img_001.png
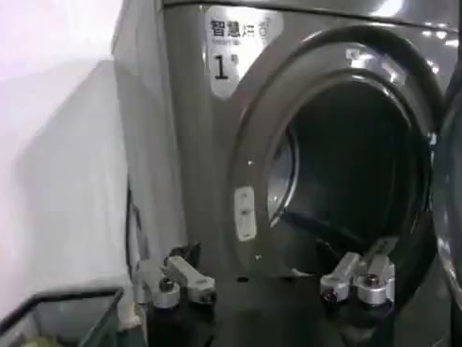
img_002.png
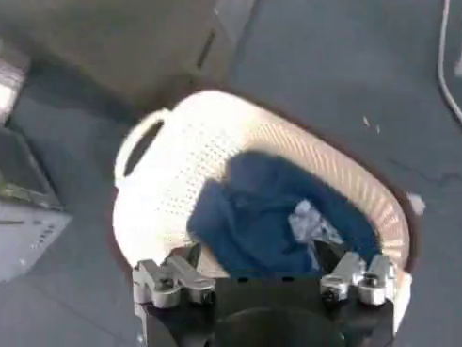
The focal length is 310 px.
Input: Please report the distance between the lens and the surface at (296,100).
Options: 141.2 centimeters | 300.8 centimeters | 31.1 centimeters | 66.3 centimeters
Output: 66.3 centimeters
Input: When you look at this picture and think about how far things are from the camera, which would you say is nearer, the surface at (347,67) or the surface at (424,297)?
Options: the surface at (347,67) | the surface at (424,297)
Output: the surface at (424,297)
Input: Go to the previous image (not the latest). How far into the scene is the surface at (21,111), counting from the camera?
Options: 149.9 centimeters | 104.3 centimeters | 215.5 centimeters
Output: 104.3 centimeters
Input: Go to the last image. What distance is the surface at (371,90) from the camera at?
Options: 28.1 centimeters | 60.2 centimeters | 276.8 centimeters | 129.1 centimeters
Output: 60.2 centimeters
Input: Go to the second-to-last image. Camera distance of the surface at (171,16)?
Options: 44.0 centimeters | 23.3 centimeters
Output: 44.0 centimeters
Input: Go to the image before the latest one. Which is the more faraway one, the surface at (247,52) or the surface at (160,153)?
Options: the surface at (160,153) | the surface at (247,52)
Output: the surface at (160,153)
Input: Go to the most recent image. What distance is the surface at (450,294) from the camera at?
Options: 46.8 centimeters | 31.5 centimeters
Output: 46.8 centimeters
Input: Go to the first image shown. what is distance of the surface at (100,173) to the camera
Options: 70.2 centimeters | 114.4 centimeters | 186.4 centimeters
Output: 114.4 centimeters
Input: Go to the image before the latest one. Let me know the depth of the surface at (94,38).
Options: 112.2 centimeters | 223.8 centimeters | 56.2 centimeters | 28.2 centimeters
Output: 112.2 centimeters
